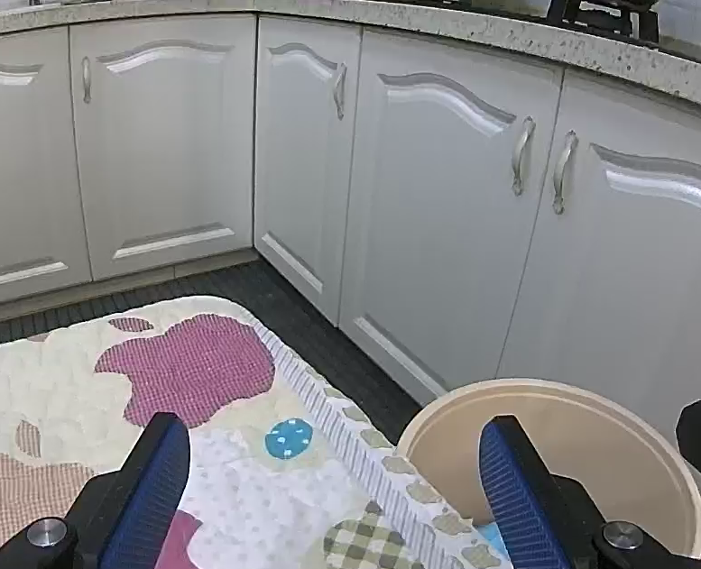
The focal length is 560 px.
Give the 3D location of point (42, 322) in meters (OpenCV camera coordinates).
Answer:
(-0.773, 0.094, 1.246)

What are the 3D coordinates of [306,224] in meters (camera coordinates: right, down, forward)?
(-0.102, -0.137, 1.275)

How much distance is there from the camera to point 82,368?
1.209 ft

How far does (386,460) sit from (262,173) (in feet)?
3.94

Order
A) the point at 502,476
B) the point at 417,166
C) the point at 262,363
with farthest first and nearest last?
the point at 417,166 → the point at 262,363 → the point at 502,476

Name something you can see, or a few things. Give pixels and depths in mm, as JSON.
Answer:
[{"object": "speckled counter", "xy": [610, 50], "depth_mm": 527}, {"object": "bin", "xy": [612, 451], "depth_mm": 473}]

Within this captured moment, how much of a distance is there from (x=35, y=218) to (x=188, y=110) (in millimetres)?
460

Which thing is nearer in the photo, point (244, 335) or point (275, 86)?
point (244, 335)

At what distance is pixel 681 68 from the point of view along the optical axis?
46.2 centimetres

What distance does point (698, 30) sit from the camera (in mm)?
880

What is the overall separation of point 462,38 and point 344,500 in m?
0.64

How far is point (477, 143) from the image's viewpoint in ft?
2.54

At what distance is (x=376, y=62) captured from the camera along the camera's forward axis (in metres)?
0.92

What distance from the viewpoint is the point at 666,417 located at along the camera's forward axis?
58.9 cm

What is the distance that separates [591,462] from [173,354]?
399 millimetres

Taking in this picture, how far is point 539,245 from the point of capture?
71.8cm

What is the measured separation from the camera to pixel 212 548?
256 mm

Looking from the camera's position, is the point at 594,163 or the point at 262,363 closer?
the point at 262,363
